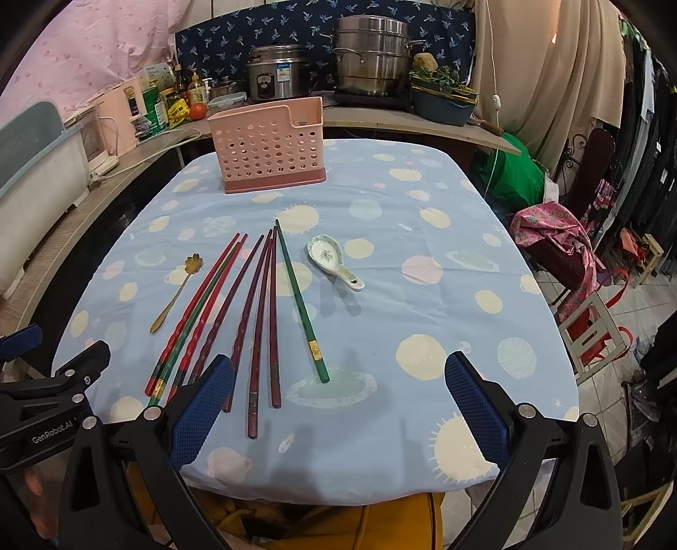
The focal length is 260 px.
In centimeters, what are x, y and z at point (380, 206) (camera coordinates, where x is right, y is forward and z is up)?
(5.9, 37.6, 11.6)

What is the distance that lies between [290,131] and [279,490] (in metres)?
0.45

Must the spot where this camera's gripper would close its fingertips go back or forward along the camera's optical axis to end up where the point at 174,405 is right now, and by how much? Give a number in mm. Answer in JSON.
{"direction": "back", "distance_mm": 61}

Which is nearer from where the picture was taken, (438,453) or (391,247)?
(438,453)

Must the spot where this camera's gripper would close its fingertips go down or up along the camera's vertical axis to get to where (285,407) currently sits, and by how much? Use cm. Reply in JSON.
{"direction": "down", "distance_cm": 6.5}

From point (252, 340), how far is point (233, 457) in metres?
0.11

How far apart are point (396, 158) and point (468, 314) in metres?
0.40

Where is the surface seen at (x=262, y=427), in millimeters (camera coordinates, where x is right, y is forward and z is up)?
(-63, 183, -116)

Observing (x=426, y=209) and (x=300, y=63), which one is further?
(x=300, y=63)

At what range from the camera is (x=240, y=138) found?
0.35 m

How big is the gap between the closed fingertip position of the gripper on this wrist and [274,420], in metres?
0.11

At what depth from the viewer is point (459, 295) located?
0.27 metres

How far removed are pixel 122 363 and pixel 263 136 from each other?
1.225 feet

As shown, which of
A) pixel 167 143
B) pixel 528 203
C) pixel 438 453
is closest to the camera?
pixel 438 453

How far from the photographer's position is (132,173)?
40.9 centimetres

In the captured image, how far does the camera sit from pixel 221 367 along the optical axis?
0.10 metres

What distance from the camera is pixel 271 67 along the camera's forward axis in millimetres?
692

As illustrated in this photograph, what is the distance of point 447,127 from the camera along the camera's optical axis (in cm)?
67.9

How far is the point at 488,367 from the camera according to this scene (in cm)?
21.3

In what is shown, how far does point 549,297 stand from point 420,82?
1.35 meters

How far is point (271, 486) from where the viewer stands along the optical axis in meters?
0.15

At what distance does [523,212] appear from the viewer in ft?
2.58

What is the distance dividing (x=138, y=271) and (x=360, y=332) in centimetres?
32.4

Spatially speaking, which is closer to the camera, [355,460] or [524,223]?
[355,460]

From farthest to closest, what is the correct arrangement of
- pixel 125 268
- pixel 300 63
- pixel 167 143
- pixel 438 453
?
pixel 300 63, pixel 167 143, pixel 125 268, pixel 438 453

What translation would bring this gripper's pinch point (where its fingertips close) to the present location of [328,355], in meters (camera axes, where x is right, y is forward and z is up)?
(-0.011, 0.099, -0.027)

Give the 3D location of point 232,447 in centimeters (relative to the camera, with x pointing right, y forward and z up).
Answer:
(-8.7, 16.9, -13.2)
